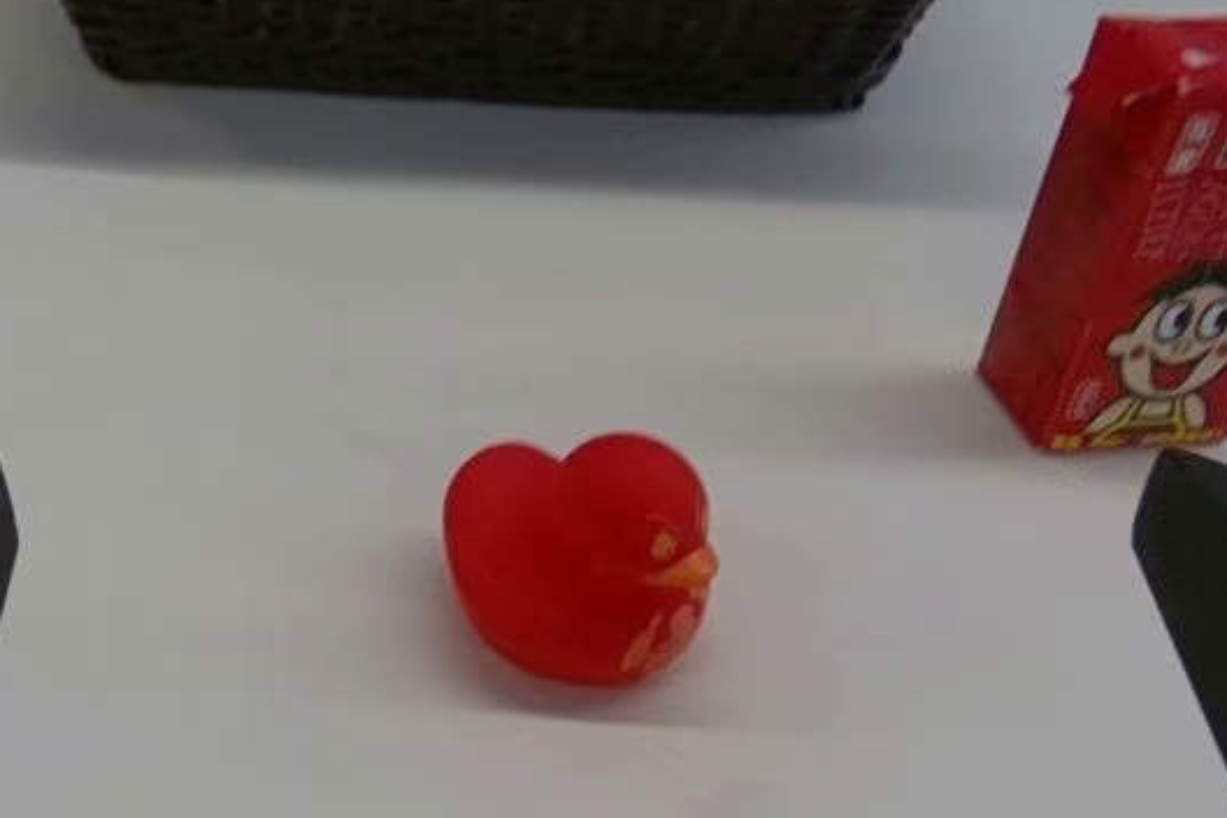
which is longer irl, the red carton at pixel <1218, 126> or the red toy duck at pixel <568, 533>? The red carton
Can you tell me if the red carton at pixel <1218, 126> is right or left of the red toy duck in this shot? Right
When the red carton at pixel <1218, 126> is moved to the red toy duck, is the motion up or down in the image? Down
